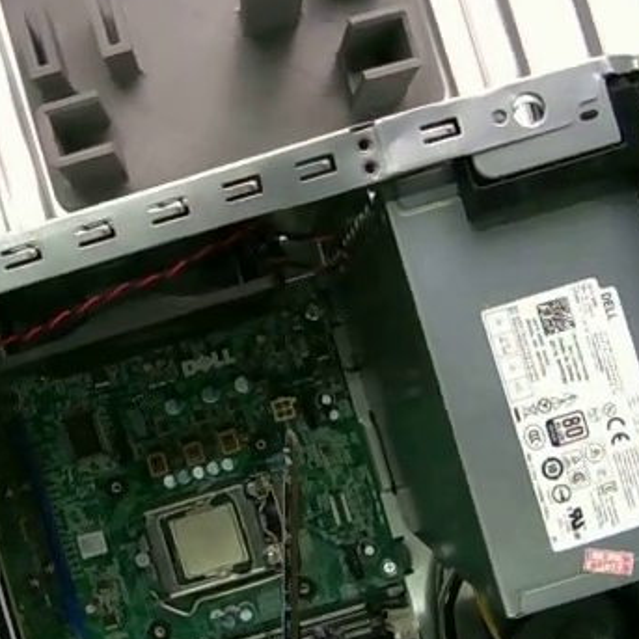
Do you know how wide the CPU socket located at (207,537) is? No need to be exact.

55 mm

